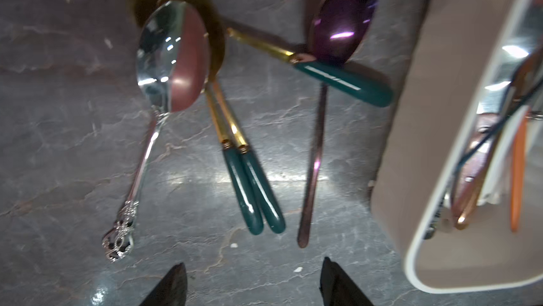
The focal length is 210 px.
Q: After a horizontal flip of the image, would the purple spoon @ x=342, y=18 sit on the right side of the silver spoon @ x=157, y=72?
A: no
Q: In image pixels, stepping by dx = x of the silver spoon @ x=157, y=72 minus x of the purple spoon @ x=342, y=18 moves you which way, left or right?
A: left
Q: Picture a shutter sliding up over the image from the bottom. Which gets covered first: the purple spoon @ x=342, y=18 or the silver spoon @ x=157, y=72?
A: the silver spoon
